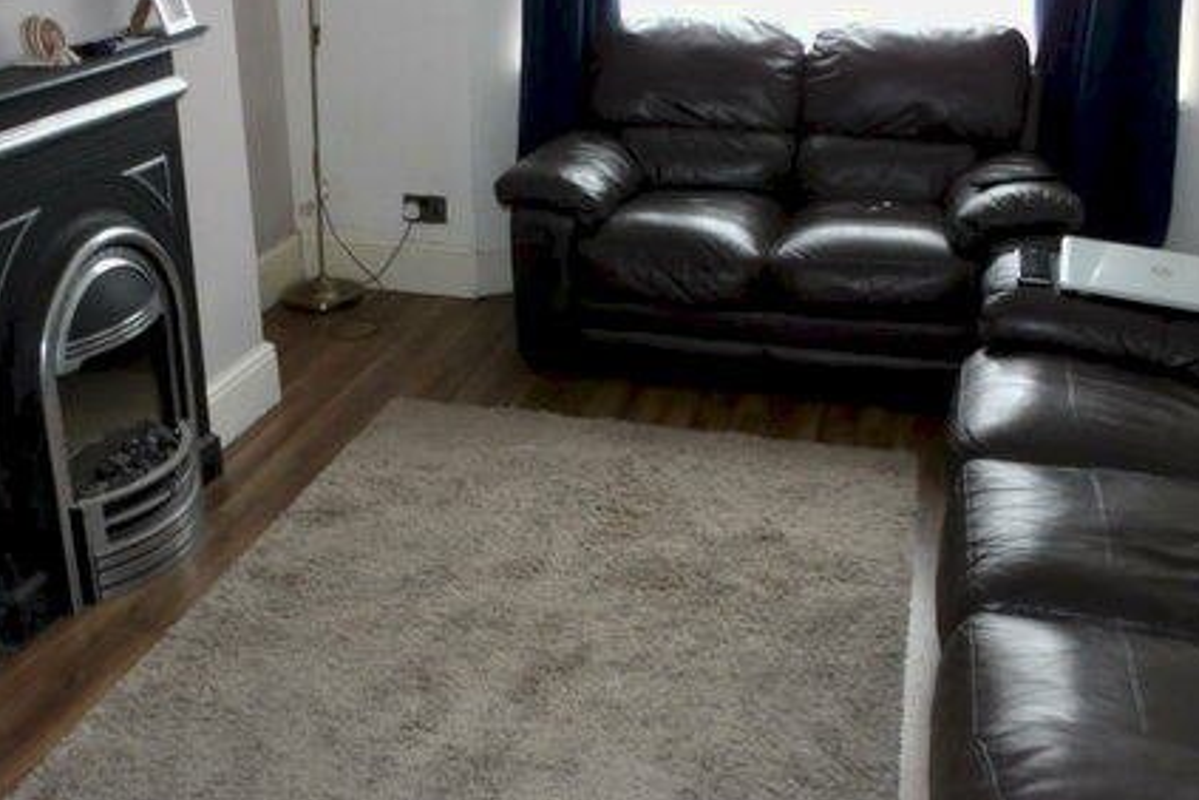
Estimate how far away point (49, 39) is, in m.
2.521
